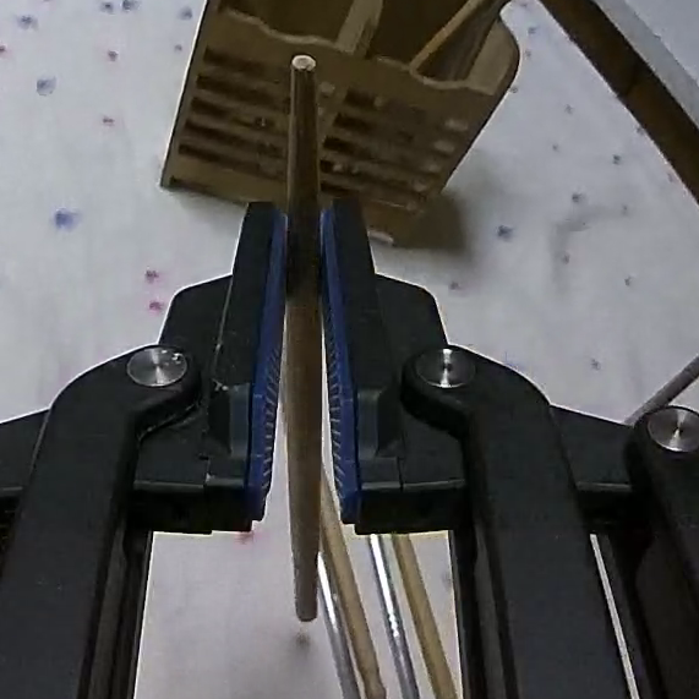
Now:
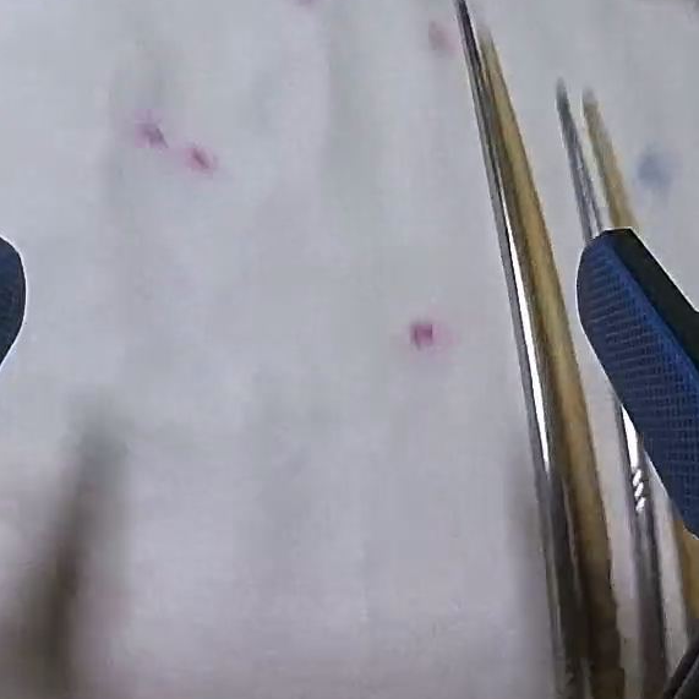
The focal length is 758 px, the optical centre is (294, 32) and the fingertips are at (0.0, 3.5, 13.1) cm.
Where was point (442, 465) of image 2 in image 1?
[265, 615]
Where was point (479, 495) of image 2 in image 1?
[288, 630]
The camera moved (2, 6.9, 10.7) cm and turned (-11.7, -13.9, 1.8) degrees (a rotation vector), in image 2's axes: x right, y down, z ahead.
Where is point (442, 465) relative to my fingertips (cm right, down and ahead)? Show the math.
Same point in image 1: (265, 615)
Lens distortion: too large to triangulate
Depth by eye ≈ 15.5 cm
Right of the camera ≈ 3.5 cm
Down from the camera ≈ 10.2 cm
From the fingertips = (right, down, depth) − fingertips = (3.5, 10.2, 15.5) − (0.0, 3.5, 13.1) = (3.5, 6.7, 2.4) cm
Between the fingers? no
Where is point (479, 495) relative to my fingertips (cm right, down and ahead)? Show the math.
Same point in image 1: (288, 630)
Lens distortion: too large to triangulate
Depth by eye ≈ 15.0 cm
Right of the camera ≈ 4.3 cm
Down from the camera ≈ 10.9 cm
From the fingertips = (right, down, depth) − fingertips = (4.3, 10.9, 15.0) − (0.0, 3.5, 13.1) = (4.3, 7.4, 1.9) cm
Between the fingers? no
